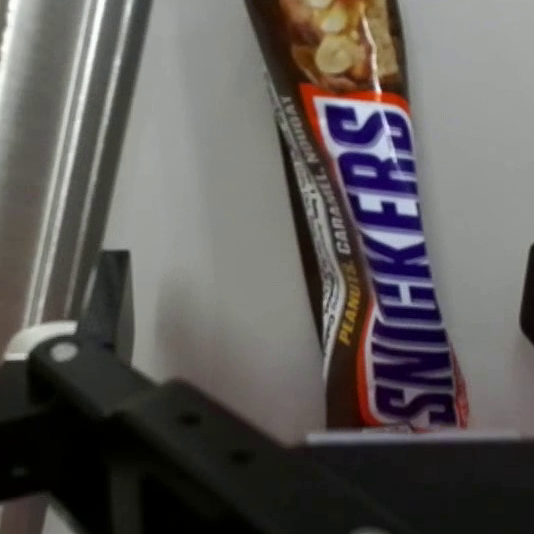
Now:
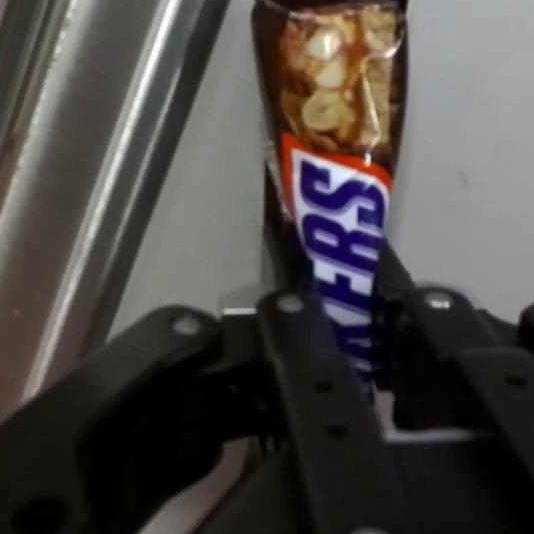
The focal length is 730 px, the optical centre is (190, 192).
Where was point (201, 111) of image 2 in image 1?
[146, 91]
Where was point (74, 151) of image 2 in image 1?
[30, 143]
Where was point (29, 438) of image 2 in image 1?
on the gripper
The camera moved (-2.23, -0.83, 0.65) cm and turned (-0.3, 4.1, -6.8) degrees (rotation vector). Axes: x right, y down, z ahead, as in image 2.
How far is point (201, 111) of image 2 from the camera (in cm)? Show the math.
Match in image 1: (146, 91)
Lens distortion: small
With the camera's turn undone = (146, 91) rotated by (0.3, -4.1, 6.8) degrees = (106, 79)
Parallax in x = 106 - 201 = -95 px
Pixels from centre = 106 - 190 = -84 px
Depth = (focal length * move right - pixels from centre * move ahead) / parallax = (730 * (-2.23) - (-84) * 0.65) / (-95) = (-1627.9 - (-54.6)) / (-95) = -1573.3 / (-95) = 16.6 cm
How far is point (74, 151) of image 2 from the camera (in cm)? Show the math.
Match in image 1: (30, 143)
Lens distortion: small
With the camera's turn undone = (30, 143) rotated by (0.3, -4.1, 6.8) degrees = (-18, 116)
Parallax in x = -18 - 74 = -92 px
Pixels from centre = -18 - 190 = -208 px
Depth = (focal length * move right - pixels from centre * move ahead) / parallax = (730 * (-2.23) - (-208) * 0.65) / (-92) = (-1627.9 - (-135.2)) / (-92) = -1492.7 / (-92) = 16.2 cm
